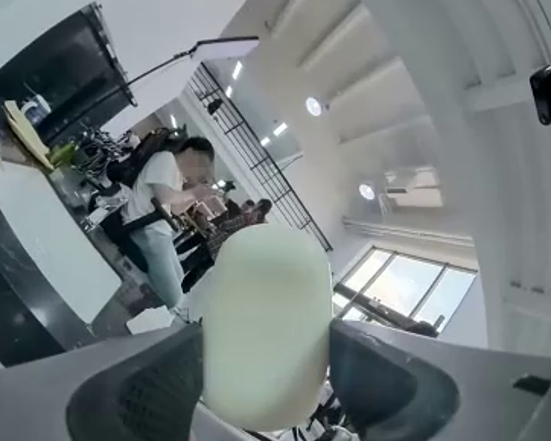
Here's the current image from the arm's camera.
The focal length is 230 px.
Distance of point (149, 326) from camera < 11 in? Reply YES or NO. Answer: NO
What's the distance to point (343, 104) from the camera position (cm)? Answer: Maybe 602 cm.
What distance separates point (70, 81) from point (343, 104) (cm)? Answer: I get 644 cm.
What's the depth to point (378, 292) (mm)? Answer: About 5582 mm.
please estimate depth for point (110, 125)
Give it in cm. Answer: 309 cm.
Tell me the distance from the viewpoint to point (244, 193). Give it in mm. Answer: Approximately 6724 mm.
